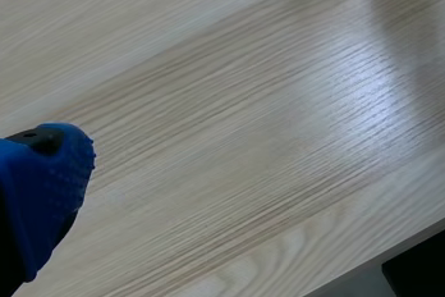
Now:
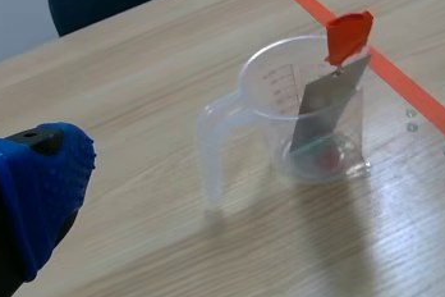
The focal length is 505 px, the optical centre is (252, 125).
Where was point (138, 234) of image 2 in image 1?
[213, 0]
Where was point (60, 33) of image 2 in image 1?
out of view
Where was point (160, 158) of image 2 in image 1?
out of view
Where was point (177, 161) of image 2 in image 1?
out of view
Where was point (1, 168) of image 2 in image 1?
on the gripper
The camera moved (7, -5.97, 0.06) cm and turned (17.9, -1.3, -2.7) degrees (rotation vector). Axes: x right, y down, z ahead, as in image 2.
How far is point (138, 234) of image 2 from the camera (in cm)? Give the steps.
In image 1: (213, 0)
Lens distortion: small
With the camera's turn undone = (213, 0) rotated by (-17.9, 1.3, 2.7) degrees = (228, 159)
Shift in x = 228 − 138 = 90 px
Pixels from centre = 228 − 252 = -24 px
Depth = (focal length × move right − pixels from centre × move ahead) ÷ shift = (505 × 7 − (-24) × 0.06) ÷ 90 = (3535 − (-1.44)) ÷ 90 = 3536.44 ÷ 90 = 39.3 cm
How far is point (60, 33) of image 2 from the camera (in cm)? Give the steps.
In image 1: out of view, so can't triangulate
Estimated depth ≈ 67.0 cm
